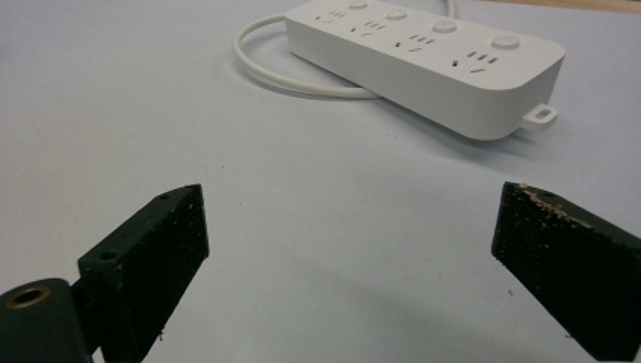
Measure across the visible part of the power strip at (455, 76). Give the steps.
True span: about 19.3 cm
Endpoints: (288, 37), (547, 98)
Span in the image = sqrt((547 - 288)^2 + (98 - 37)^2) = 266 px
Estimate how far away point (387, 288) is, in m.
0.14
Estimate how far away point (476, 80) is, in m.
0.17
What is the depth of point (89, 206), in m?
0.19
